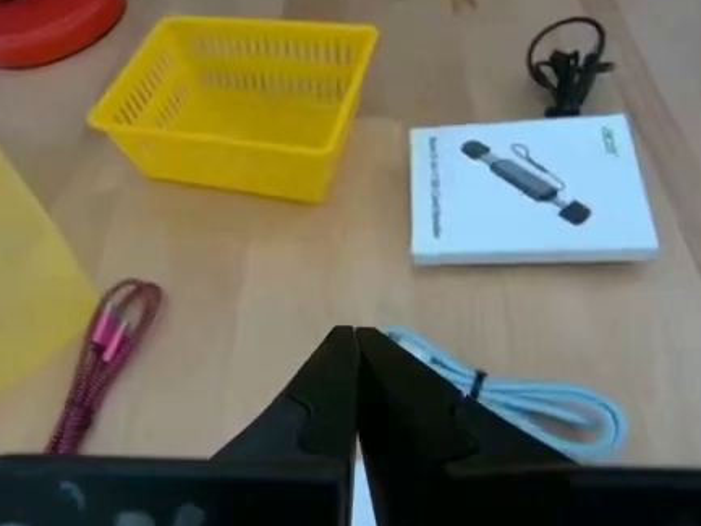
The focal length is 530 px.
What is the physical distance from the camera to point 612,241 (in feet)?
0.898

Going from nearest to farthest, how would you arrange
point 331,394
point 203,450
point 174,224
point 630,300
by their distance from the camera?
point 331,394
point 203,450
point 630,300
point 174,224

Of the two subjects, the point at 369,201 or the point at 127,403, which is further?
the point at 369,201

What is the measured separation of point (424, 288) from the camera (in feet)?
0.932

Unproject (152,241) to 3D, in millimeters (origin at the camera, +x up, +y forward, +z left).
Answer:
(13, 310, 121)

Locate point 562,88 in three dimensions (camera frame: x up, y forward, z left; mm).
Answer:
(109, 343, -131)

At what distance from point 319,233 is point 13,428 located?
0.192 meters

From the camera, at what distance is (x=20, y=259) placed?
11.94 inches

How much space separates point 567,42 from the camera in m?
0.396

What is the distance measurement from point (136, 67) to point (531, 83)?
10.42 inches

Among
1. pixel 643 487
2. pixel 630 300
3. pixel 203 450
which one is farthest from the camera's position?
pixel 630 300

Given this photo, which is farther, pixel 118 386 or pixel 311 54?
pixel 311 54

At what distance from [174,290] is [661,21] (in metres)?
0.392

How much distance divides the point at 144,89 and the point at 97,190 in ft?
0.244

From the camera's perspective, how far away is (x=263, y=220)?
31.5 centimetres

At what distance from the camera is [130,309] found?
0.280m

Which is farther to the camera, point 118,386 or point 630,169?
point 630,169

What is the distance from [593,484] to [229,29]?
1.182 feet

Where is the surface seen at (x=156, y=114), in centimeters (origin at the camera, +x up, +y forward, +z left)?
(10.1, 34.3, 13.2)

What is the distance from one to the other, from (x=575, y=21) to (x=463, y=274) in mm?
238

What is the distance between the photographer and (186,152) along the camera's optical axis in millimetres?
294

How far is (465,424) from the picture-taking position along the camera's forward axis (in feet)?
0.220

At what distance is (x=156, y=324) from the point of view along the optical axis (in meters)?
0.278
